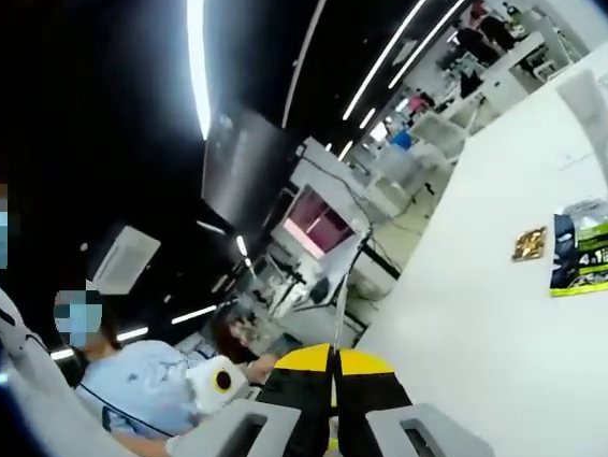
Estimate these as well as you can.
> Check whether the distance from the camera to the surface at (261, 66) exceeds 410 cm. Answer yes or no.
No
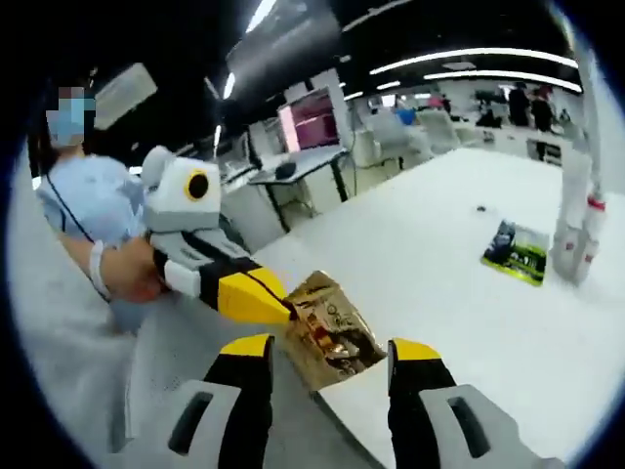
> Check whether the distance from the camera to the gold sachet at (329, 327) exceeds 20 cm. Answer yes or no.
No
